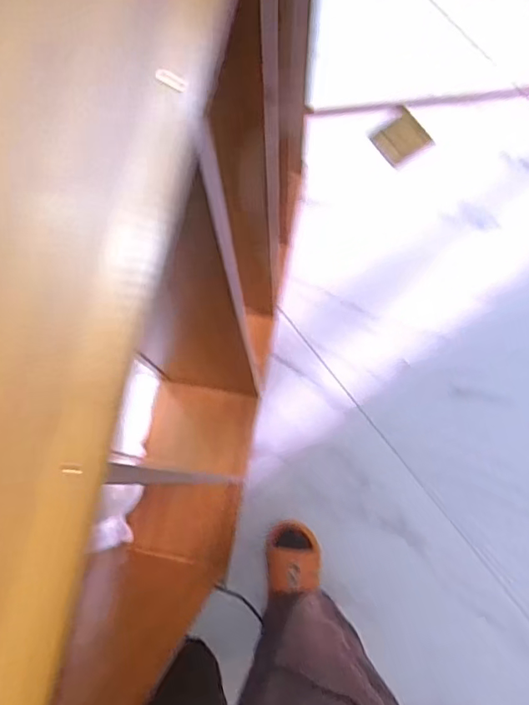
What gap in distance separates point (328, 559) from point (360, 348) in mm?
465

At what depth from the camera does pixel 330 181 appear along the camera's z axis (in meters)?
1.26

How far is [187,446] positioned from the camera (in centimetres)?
118.2

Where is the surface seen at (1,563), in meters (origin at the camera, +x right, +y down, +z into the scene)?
(-0.101, 0.081, 0.212)

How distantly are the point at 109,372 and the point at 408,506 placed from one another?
106.5 cm

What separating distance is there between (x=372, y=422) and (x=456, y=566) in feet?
1.10

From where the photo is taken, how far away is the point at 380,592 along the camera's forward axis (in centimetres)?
114.5

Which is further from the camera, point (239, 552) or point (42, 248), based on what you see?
point (239, 552)

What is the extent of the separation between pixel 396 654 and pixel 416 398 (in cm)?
52.9

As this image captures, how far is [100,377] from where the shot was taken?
0.737 ft

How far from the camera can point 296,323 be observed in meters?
1.25

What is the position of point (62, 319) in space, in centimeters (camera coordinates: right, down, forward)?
(-8.6, -1.4, 23.4)

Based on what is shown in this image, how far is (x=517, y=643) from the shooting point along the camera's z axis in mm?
1094

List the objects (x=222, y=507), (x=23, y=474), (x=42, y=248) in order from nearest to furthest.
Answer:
1. (x=23, y=474)
2. (x=42, y=248)
3. (x=222, y=507)

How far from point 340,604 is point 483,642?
28.4cm

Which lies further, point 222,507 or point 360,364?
point 360,364

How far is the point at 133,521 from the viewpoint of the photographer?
1.16 m

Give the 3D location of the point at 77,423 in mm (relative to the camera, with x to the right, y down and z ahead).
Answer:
(-75, 29, 220)

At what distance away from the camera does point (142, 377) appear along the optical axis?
1180 mm

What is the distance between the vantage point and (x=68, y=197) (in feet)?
0.81

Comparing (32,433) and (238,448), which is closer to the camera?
(32,433)

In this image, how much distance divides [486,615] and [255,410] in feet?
2.03

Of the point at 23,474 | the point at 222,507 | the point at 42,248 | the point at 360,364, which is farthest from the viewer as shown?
the point at 360,364
